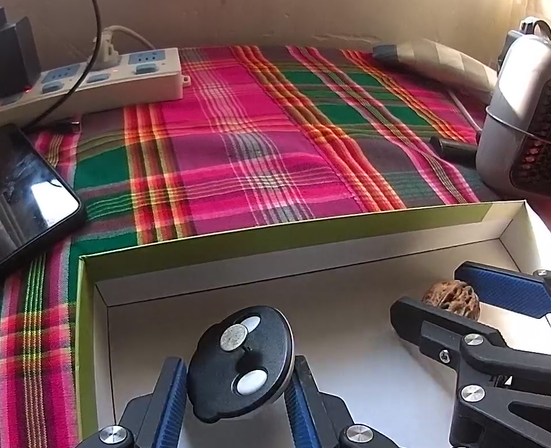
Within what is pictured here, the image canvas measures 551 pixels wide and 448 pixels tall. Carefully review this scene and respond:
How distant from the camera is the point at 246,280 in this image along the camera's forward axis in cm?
15.1

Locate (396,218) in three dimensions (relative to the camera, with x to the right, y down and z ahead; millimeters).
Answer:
(54, -4, 152)

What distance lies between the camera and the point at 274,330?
0.110 meters

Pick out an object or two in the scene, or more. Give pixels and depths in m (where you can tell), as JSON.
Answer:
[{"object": "brown walnut", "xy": [451, 298], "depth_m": 0.139}, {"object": "white power strip", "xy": [60, 85], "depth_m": 0.238}, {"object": "small black cylinder", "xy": [456, 146], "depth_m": 0.267}, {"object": "round black disc", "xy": [241, 367], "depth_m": 0.103}, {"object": "black phone", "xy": [15, 203], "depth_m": 0.164}, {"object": "grey fan heater", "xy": [539, 123]}]

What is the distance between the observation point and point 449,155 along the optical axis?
0.871ft

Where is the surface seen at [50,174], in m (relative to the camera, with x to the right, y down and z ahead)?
(-0.135, -0.035, 0.183)

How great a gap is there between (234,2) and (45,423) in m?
0.453

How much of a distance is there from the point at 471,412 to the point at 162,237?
0.495 feet

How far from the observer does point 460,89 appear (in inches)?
14.92

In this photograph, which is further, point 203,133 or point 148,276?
point 203,133

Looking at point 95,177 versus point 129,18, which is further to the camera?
point 129,18

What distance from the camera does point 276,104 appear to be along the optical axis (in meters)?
0.286

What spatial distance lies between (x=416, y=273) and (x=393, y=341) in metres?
0.043

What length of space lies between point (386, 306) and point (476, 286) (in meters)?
0.048

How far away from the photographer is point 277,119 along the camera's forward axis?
0.873ft

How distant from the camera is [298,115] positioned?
0.275 m

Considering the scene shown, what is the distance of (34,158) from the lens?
0.193 metres

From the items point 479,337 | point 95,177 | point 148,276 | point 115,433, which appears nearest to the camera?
point 115,433
